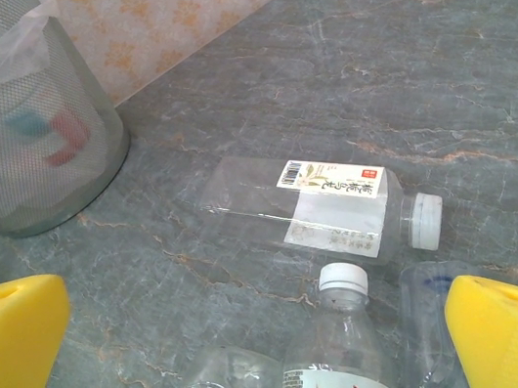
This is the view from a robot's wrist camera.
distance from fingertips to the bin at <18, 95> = 14 in
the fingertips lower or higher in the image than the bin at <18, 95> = lower
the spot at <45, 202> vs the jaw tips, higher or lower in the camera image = higher
